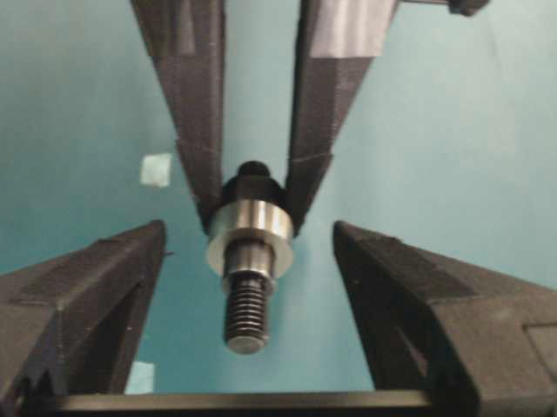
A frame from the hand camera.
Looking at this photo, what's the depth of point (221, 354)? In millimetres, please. 200 mm
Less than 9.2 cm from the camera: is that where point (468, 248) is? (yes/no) no
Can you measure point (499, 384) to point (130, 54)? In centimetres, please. 21.5 cm
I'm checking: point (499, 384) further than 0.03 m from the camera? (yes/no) yes
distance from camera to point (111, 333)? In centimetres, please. 12.5 cm
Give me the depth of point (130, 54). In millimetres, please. 241 mm
